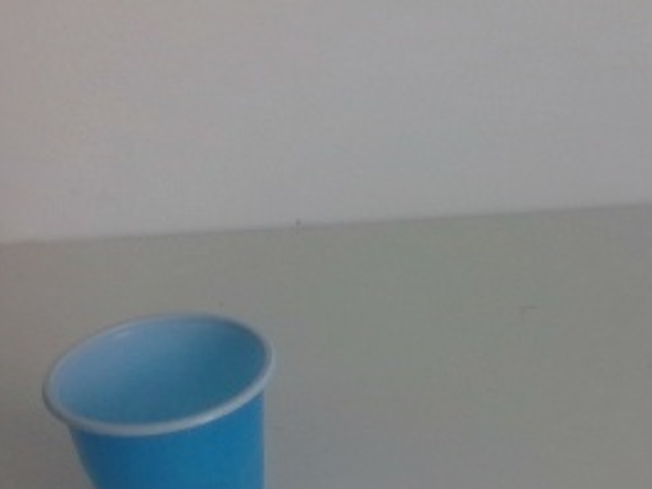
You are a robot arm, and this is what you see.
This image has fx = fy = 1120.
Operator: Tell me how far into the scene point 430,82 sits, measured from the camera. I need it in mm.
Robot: 608
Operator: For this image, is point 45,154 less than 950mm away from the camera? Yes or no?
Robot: yes
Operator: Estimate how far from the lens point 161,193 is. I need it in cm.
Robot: 64.2
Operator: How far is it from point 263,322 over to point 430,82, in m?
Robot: 0.165
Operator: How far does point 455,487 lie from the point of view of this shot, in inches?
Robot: 16.1
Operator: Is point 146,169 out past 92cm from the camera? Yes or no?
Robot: no
